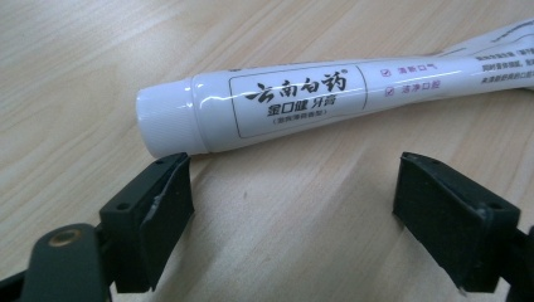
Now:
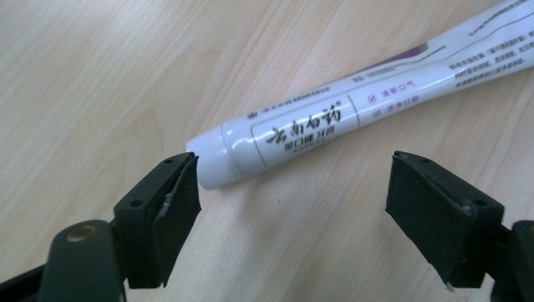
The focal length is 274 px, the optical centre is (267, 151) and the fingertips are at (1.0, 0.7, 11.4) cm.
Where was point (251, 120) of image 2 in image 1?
[232, 72]
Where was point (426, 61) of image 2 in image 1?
[445, 56]
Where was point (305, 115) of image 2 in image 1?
[301, 76]
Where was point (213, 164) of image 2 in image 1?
[170, 122]
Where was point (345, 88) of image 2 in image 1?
[354, 61]
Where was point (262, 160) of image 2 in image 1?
[236, 126]
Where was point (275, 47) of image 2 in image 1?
[274, 32]
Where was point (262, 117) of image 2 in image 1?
[247, 72]
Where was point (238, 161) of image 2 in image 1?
[205, 124]
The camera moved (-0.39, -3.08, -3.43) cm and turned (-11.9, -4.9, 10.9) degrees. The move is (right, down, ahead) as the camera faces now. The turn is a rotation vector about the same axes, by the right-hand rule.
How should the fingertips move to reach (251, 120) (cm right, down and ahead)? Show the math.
In image 1: (232, 72)
Lens distortion: small
With the camera's turn undone = (232, 72) rotated by (11.9, 4.9, -10.9) degrees = (233, 14)
Parallax in y = 14 - 120 = -106 px
Pixels from centre = 14 - 151 = -137 px
Depth = (focal length * move down - pixels from centre * move ahead) / parallax = (274 * (-3.08) - (-137) * (-3.43)) / (-106) = (-843.92 - 469.91) / (-106) = -1313.83 / (-106) = 12.4 cm
Right of the camera = (x - centre x) * depth / focal length = (251 - 267) * 12.4 / 274 = -0.7 cm
Down from the camera = (y - centre y) * depth / focal length = (120 - 151) * 12.4 / 274 = -1.4 cm
From the fingertips = (right, down, depth) - fingertips = (-0.7, -1.4, 12.4) - (1.0, 0.7, 11.4) = (-1.7, -2.1, 1.0) cm
Would closing now pinch that exact spot? no
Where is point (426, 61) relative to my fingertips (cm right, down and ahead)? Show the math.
In image 1: (445, 56)
Lens distortion: small
With the camera's turn undone = (445, 56) rotated by (11.9, 4.9, -10.9) degrees = (473, -65)
Parallax in y = -65 - 61 = -126 px
Pixels from centre = -65 - 151 = -216 px
Depth = (focal length * move down - pixels from centre * move ahead) / parallax = (274 * (-3.08) - (-216) * (-3.43)) / (-126) = (-843.92 - 740.88) / (-126) = -1584.8 / (-126) = 12.6 cm
Right of the camera = (x - centre x) * depth / focal length = (426 - 267) * 12.6 / 274 = 7.3 cm
Down from the camera = (y - centre y) * depth / focal length = (61 - 151) * 12.6 / 274 = -4.1 cm
From the fingertips = (right, down, depth) - fingertips = (7.3, -4.1, 12.6) - (1.0, 0.7, 11.4) = (6.3, -4.8, 1.2) cm
Would closing now pinch that exact spot? no
